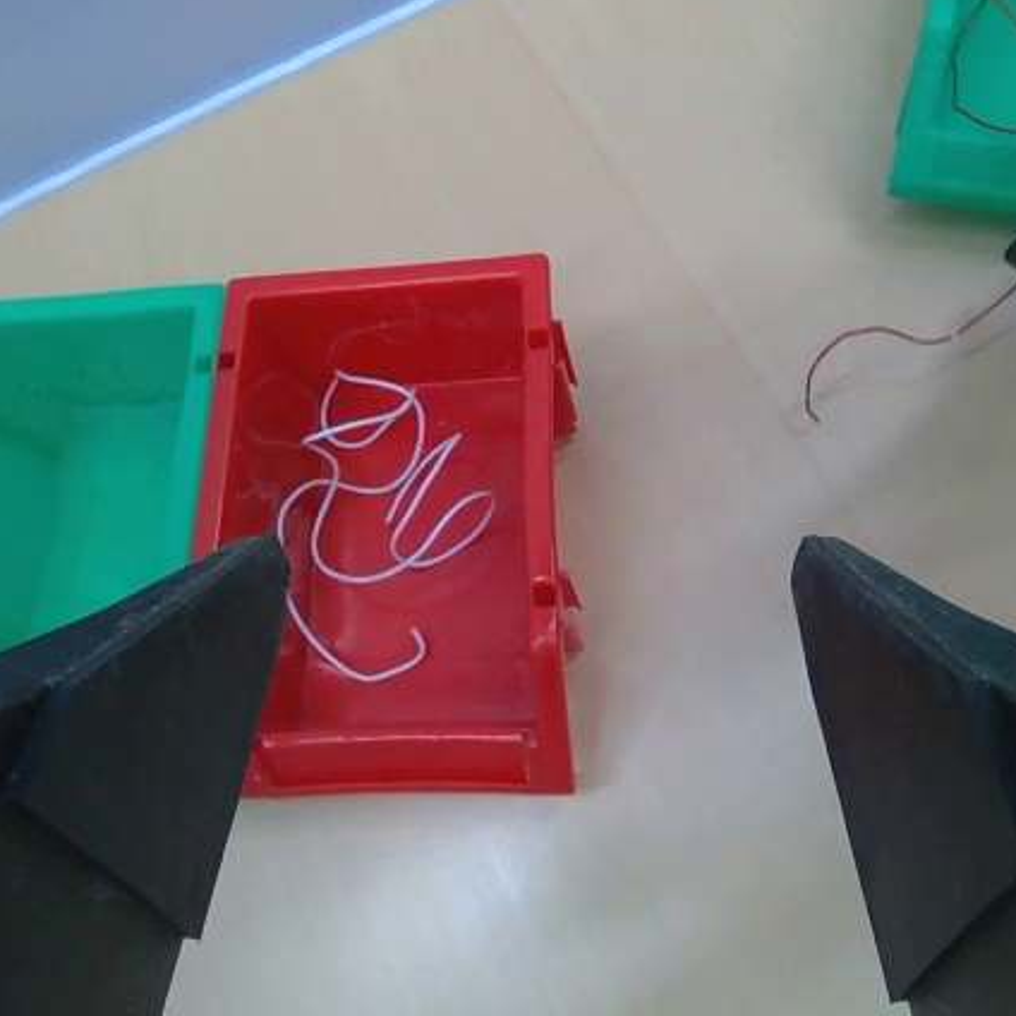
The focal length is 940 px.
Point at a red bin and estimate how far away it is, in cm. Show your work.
Position in the image: (523, 298)
Edges: (381, 267), (392, 792)
Apparent size = √((392 − 381)² + (792 − 267)²) = 525 px
Physical size ≈ 18.0 cm
Depth = focal length × physical size / apparent size = 940 × 18.0 / 525 = 32.2 cm
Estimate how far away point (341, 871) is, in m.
0.337
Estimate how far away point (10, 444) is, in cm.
37.8
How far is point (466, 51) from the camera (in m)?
0.478
